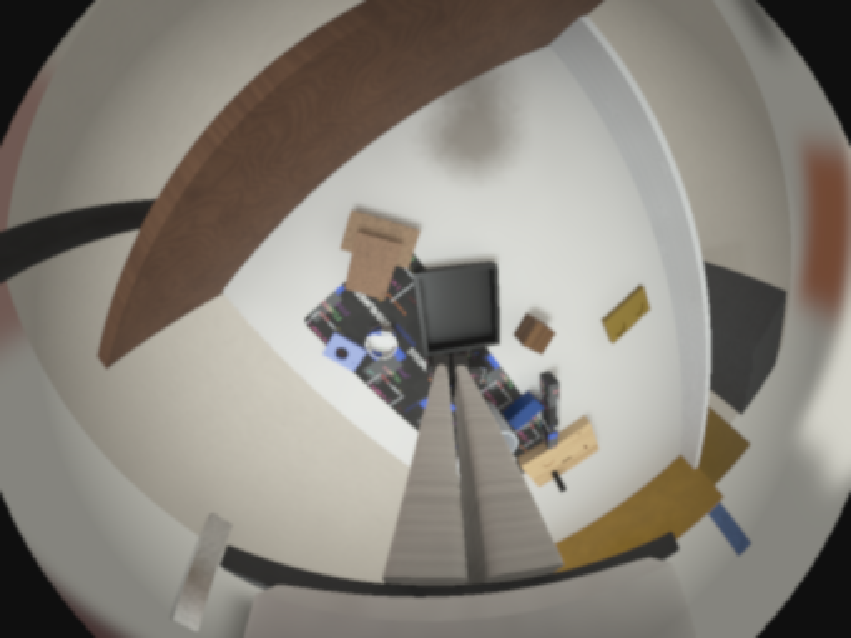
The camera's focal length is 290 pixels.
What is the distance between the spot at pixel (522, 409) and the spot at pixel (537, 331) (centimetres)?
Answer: 17.4 centimeters
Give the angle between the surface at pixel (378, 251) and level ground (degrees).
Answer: 22 degrees
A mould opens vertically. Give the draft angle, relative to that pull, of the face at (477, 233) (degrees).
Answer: 90 degrees
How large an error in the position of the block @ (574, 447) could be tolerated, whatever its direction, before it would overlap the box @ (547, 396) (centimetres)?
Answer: 1.8 centimeters
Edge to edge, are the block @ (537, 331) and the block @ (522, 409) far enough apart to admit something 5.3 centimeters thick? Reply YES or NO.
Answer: YES
